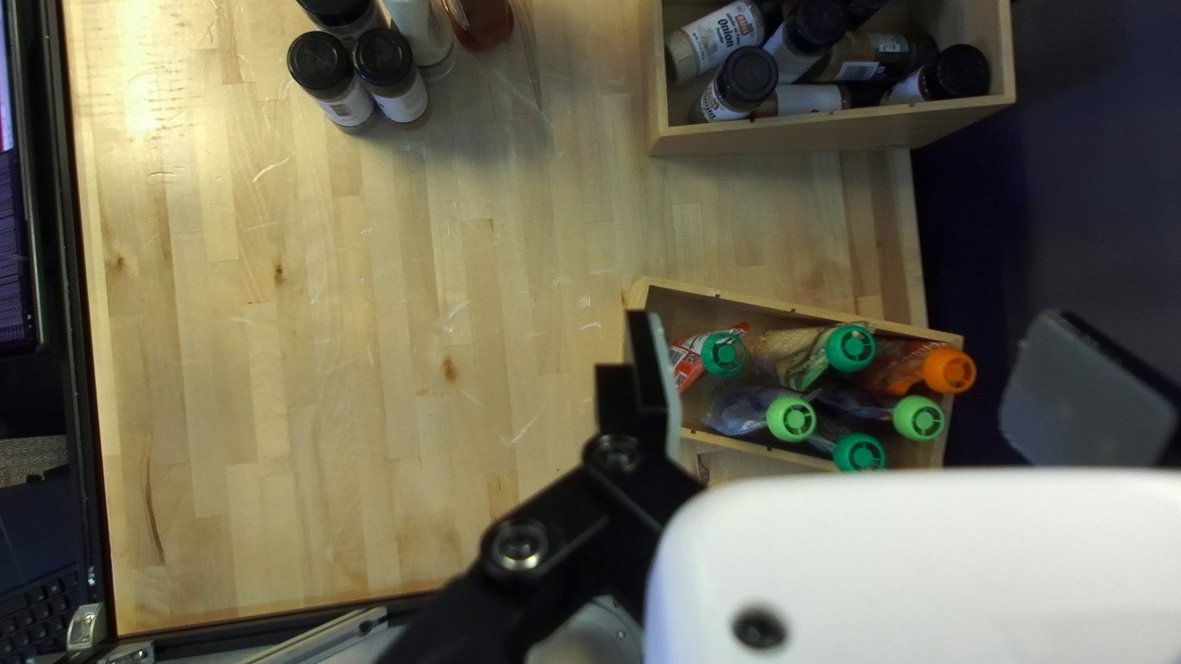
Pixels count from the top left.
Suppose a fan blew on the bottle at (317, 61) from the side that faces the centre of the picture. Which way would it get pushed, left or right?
left
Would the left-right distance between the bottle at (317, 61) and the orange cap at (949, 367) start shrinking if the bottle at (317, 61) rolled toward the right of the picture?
yes
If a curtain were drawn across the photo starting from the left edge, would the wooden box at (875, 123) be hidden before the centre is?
no
